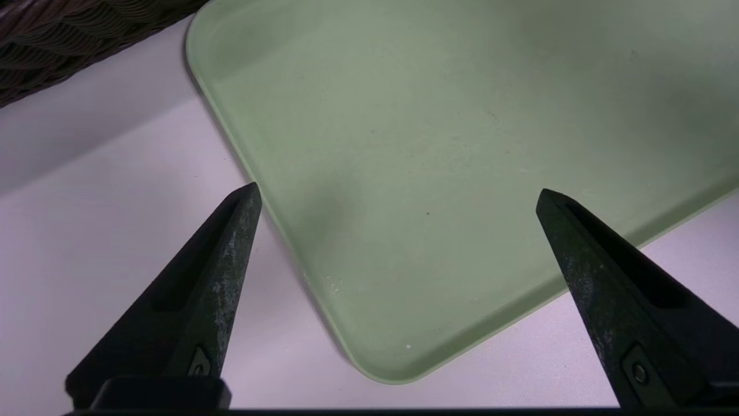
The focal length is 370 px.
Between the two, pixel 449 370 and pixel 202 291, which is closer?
pixel 202 291

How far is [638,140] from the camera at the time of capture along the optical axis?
25.6cm

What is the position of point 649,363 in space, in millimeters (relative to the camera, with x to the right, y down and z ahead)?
(56, 30, 73)

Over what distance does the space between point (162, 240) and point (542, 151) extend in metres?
0.258

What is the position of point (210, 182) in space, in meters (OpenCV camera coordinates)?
(-0.103, -0.018, 0.241)

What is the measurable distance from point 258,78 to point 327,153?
6.6 centimetres

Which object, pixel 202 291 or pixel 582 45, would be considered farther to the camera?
pixel 582 45

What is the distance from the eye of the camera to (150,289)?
0.258ft

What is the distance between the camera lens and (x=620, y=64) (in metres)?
0.256

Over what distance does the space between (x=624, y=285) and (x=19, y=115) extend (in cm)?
32.8

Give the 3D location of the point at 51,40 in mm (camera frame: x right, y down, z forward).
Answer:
(-160, -86, 186)

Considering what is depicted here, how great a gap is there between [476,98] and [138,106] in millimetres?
222

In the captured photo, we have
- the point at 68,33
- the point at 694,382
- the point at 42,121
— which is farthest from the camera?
the point at 42,121

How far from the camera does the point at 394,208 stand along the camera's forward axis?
0.803ft

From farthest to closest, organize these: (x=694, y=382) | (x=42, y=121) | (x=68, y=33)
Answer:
1. (x=42, y=121)
2. (x=68, y=33)
3. (x=694, y=382)

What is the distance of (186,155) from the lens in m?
0.241

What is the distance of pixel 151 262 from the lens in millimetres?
238

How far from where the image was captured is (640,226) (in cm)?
25.4

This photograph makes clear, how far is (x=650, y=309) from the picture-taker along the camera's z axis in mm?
74

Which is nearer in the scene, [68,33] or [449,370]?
[68,33]

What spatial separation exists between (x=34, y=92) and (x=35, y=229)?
3.41 inches

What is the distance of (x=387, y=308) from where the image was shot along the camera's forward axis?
0.798 feet

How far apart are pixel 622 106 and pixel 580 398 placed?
0.666 ft
